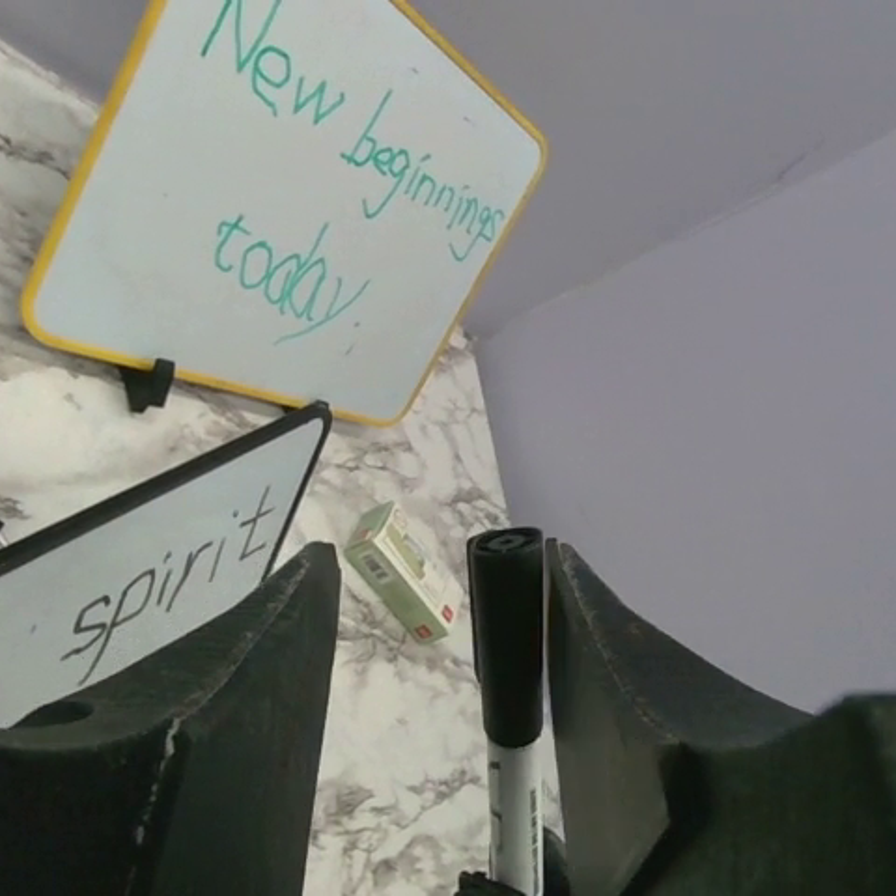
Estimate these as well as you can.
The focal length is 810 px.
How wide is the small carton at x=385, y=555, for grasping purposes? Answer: 4.9 cm
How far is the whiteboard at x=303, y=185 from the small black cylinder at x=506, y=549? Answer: 45.3 cm
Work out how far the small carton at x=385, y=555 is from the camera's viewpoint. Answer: 64.1 cm
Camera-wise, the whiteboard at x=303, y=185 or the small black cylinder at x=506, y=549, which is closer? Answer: the small black cylinder
